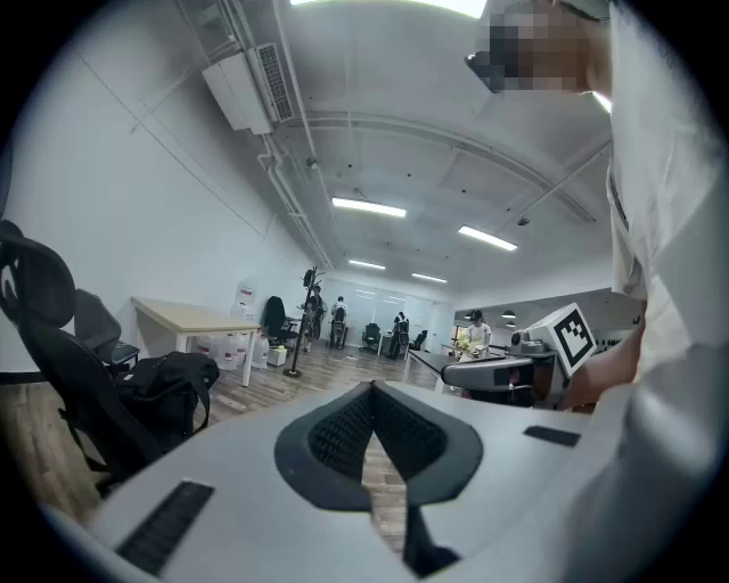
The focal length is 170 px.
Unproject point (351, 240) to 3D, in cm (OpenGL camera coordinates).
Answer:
(-54.4, 184.0, -571.4)

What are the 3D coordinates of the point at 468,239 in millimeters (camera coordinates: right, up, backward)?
(2691, 1455, -4058)

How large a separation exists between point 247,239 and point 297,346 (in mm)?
1947

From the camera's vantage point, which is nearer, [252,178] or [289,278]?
[252,178]

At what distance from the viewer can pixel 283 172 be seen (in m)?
2.01

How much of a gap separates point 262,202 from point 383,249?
4.20 meters

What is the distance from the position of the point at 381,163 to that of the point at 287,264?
305.9 centimetres

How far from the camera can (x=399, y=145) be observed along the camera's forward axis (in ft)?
6.91

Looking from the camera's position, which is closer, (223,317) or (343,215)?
(223,317)

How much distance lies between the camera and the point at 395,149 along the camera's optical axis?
220.5cm

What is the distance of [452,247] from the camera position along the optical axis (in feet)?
15.37

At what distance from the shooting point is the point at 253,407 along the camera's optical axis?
51.38 inches

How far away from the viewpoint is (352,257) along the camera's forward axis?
6.19 meters

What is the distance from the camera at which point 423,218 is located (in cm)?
376.6

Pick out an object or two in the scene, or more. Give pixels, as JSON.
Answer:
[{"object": "chair", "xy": [52, 354]}, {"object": "bag", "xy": [171, 387]}]

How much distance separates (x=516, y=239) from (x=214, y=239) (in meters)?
5.91

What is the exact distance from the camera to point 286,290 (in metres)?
4.18

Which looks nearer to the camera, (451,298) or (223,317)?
(223,317)
